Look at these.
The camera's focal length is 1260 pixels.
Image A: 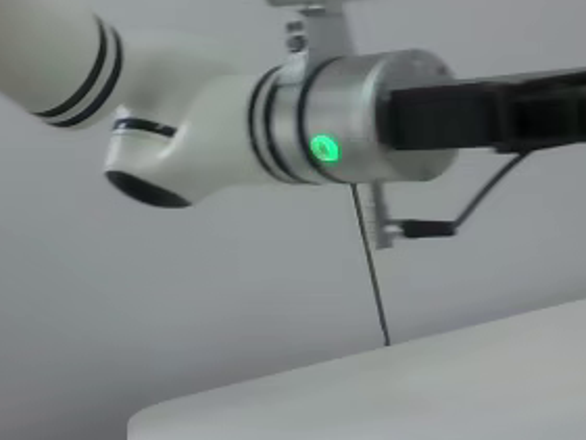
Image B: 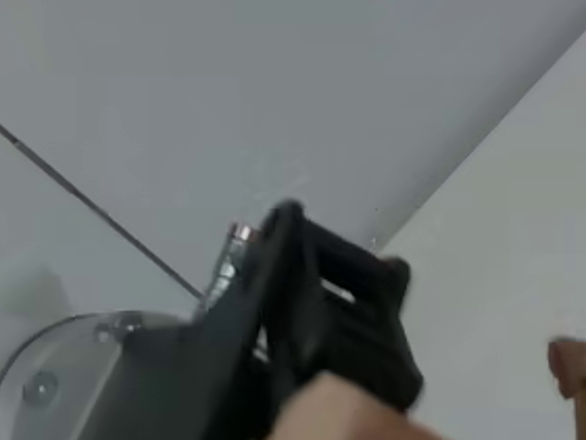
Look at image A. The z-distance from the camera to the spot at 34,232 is 85.2 centimetres.
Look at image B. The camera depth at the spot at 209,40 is 75.8 centimetres.
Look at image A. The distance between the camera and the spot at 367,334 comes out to 90.1 centimetres.
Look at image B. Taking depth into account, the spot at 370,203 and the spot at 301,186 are 4.8 centimetres apart.
